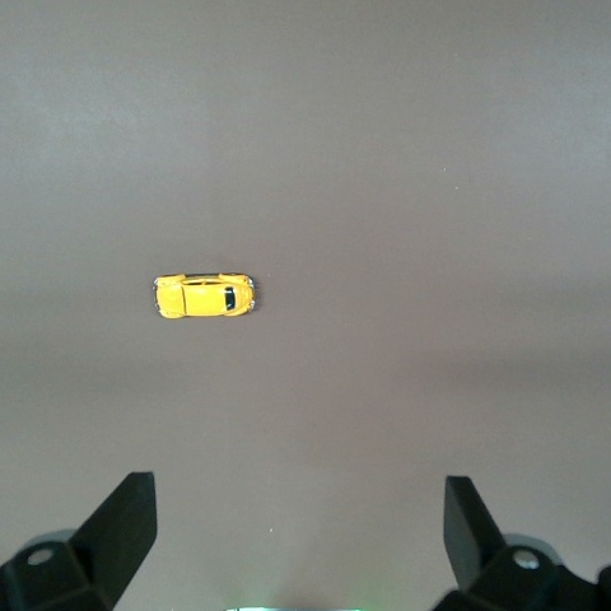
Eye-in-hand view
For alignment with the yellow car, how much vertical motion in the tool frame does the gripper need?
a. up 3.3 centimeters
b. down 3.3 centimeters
a
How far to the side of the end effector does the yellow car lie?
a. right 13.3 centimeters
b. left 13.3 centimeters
b
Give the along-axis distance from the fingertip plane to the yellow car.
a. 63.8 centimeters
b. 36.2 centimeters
b
